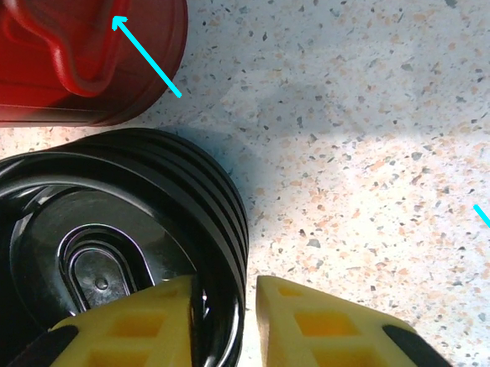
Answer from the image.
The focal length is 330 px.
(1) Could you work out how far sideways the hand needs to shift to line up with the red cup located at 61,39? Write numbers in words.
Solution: Three centimetres to the left.
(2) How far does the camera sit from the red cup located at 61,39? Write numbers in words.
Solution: Six centimetres.
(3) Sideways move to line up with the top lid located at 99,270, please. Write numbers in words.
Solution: Four centimetres to the left.
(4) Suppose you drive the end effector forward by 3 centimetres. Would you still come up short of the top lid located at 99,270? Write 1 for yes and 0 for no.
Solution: 0
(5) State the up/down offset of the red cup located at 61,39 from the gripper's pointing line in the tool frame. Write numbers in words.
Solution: Seven centimetres up.
